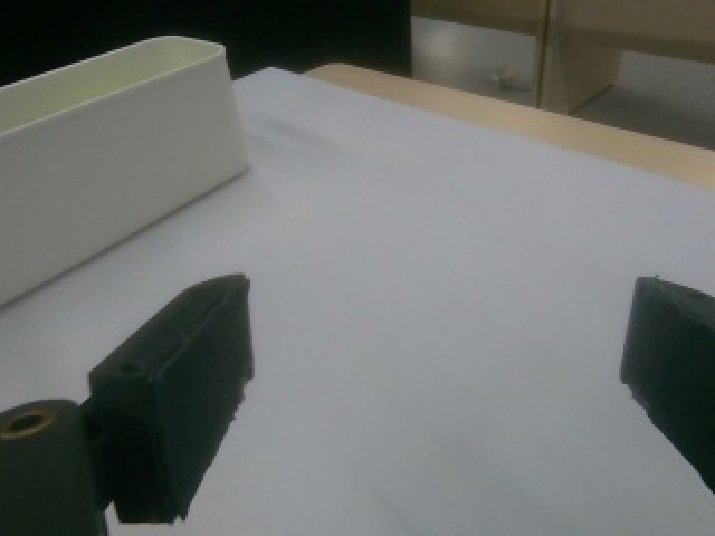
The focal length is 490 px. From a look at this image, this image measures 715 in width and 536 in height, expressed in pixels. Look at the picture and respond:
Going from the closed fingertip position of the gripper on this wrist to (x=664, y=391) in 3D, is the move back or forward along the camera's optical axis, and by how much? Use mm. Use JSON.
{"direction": "back", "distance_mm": 28}

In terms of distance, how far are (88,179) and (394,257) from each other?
202 mm

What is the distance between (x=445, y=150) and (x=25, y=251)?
0.304m

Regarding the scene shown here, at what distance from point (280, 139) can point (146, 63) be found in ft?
0.399

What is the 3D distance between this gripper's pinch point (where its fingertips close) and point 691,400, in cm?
5.4

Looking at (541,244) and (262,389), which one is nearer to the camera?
(262,389)

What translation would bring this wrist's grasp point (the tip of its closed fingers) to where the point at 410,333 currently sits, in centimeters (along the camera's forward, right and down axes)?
(14.4, 1.1, 2.8)

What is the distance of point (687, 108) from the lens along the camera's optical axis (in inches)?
70.73

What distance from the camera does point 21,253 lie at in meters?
0.312

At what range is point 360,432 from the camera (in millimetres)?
215

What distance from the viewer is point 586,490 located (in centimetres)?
18.0

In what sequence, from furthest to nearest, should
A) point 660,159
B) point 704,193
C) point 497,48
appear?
point 497,48, point 660,159, point 704,193

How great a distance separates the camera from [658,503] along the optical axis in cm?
17.2

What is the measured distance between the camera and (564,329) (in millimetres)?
241

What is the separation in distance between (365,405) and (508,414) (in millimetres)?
64

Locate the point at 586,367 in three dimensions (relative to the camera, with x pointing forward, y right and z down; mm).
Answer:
(222, 108, 47)

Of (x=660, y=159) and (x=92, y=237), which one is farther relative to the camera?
(x=660, y=159)

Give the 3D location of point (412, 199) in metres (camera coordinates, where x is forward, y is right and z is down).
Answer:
(0.351, 0.040, -0.049)

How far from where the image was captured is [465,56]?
2.486 meters

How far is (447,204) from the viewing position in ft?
1.121

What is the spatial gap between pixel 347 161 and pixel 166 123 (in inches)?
5.51

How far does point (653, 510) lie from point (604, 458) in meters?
0.024

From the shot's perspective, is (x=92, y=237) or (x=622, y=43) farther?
(x=622, y=43)

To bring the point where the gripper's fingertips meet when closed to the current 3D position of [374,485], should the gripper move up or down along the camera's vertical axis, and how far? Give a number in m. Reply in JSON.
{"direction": "down", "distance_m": 0.081}

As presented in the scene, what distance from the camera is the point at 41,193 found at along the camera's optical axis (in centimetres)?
30.6

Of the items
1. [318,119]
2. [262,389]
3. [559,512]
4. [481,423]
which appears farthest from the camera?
[318,119]

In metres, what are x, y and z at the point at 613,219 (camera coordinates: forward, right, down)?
(0.303, 0.166, -0.031)
